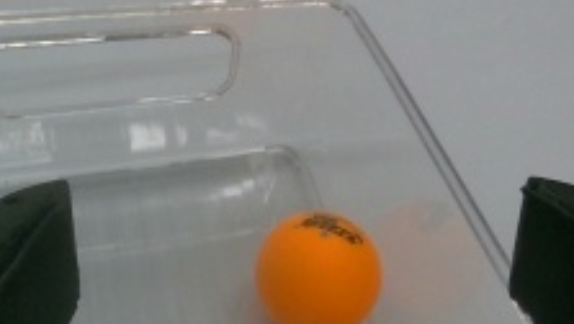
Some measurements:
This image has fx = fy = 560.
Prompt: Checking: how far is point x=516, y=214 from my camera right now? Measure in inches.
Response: 9.8

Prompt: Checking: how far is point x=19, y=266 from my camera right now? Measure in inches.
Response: 2.8

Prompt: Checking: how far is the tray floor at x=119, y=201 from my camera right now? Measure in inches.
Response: 8.5

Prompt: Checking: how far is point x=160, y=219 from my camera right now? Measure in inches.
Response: 8.4

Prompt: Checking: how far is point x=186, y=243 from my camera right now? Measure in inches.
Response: 8.3

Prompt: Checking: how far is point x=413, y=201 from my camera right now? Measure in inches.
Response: 9.5

